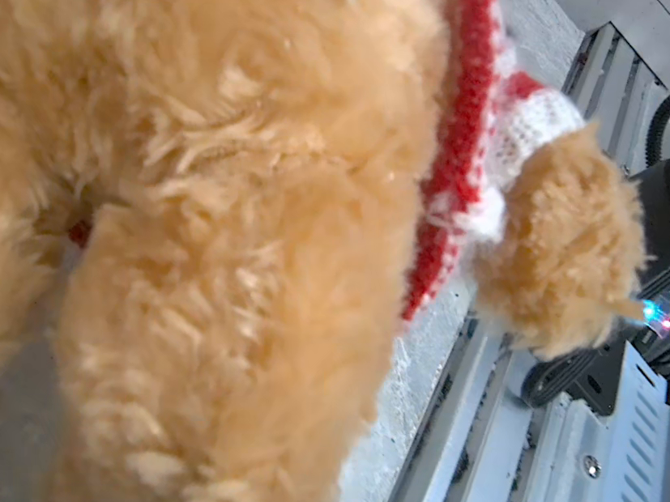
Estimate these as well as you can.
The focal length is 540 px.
**In this picture, how far from the camera is the surface at (236, 48)?
A: 3 inches
B: 4 inches**
A

**The surface at (177, 198) is how far from the surface at (655, 42)?
A: 12 inches
B: 17 inches
C: 8 inches
D: 25 inches**
D

**Let me know the depth of the surface at (655, 42).
A: 41 inches
B: 23 inches**
B

**Quick check: how far is the surface at (220, 233) from the surface at (120, 95)? Roughly is fine.**
1 inch

**Of the surface at (424, 410) and the surface at (120, 95), which lies nearer to the camera?
A: the surface at (120, 95)
B: the surface at (424, 410)**
A

